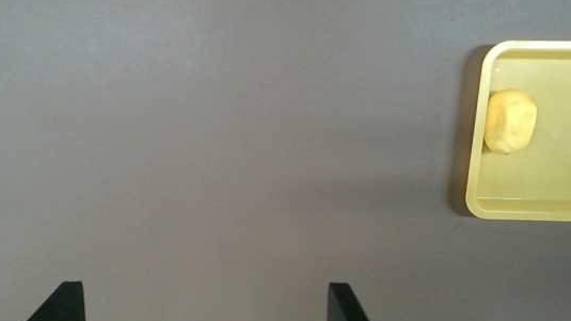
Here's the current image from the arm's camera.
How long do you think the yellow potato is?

Estimated 9.2 cm.

